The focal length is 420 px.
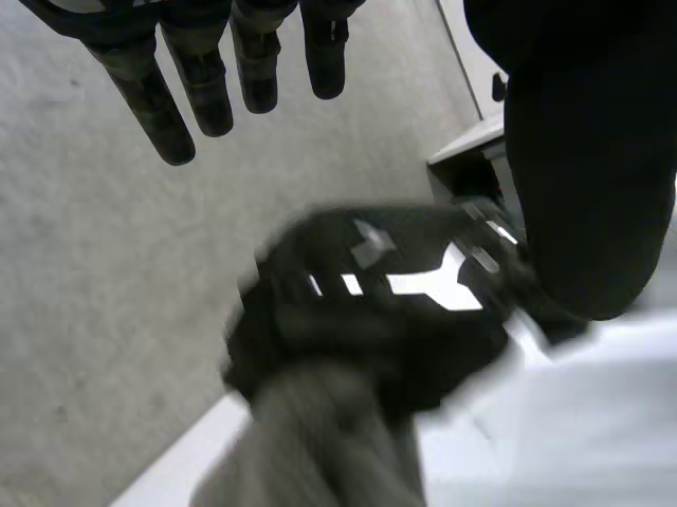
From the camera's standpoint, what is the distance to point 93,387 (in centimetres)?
60.1

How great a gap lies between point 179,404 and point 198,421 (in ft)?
0.155

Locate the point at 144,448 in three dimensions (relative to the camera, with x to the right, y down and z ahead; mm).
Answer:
(-301, 295, 634)

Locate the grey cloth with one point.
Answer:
(318,445)

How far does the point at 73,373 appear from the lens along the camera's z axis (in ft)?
1.922

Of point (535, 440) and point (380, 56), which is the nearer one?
point (535, 440)

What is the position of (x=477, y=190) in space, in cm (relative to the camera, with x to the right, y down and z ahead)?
(63.4, -30.6, 190.6)

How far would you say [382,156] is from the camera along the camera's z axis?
1465 mm

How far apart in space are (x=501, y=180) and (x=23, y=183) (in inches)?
59.87

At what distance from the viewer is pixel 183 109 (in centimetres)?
84.4

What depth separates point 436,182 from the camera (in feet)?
5.940

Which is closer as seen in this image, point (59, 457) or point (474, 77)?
point (59, 457)

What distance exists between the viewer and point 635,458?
11.75 inches

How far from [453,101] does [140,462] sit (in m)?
2.208

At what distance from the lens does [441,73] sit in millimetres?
2209

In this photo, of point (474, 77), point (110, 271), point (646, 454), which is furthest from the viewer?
point (474, 77)

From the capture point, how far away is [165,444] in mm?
661

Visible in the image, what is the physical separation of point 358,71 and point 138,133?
950mm
